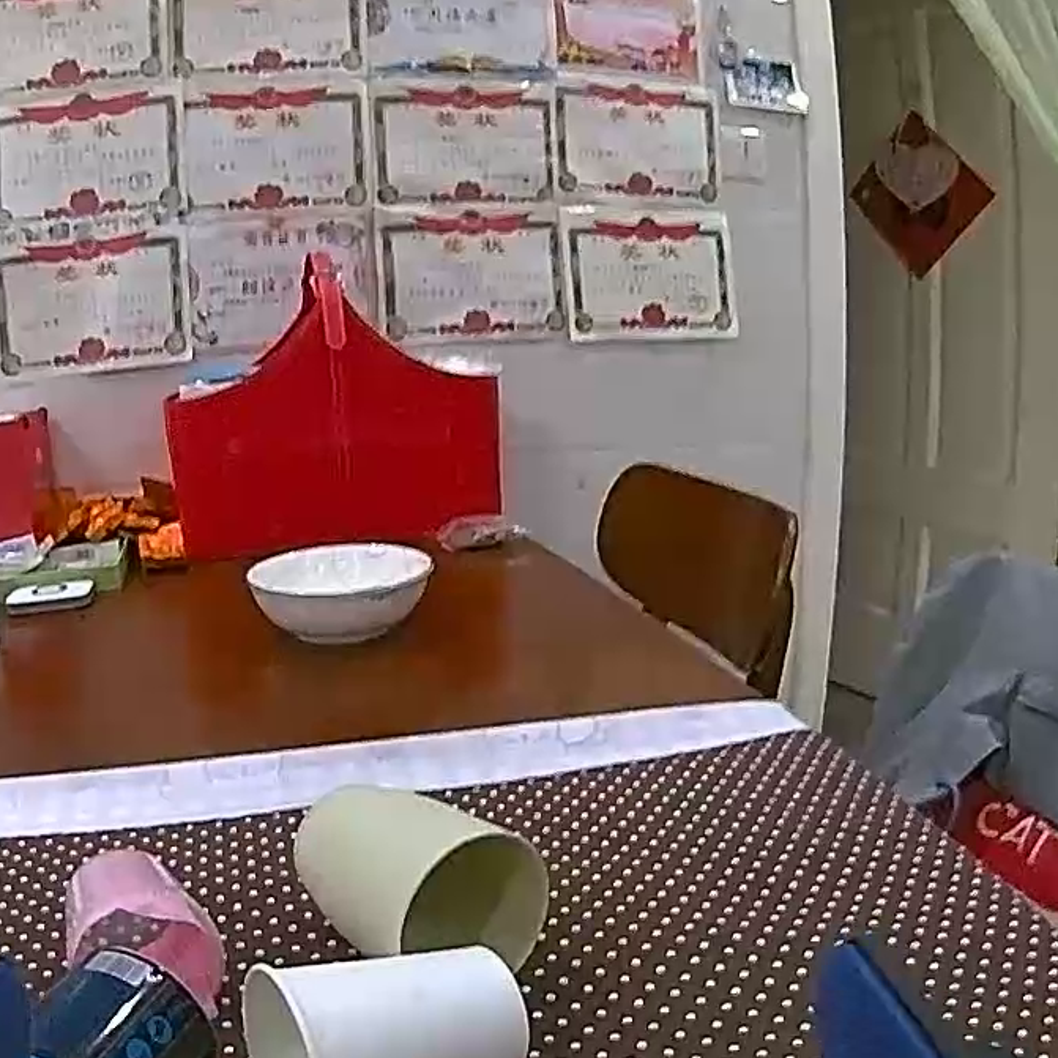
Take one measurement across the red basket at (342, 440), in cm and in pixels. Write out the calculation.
Real size ≈ 41.7 cm
Edges: (164, 416), (495, 385)
Size in the image = sqrt((495 - 164)^2 + (416 - 385)^2) = 332 px
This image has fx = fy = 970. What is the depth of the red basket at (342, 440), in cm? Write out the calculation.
Distance = focal length * real size / size in the image = 970 * 41.7 / 332 = 121.8 cm
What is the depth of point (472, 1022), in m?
0.326
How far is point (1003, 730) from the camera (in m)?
0.693
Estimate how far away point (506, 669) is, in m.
0.777
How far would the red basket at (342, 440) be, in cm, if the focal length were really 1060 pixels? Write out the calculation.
Distance = focal length * real size / size in the image = 1060 * 41.7 / 332 = 133.1 cm
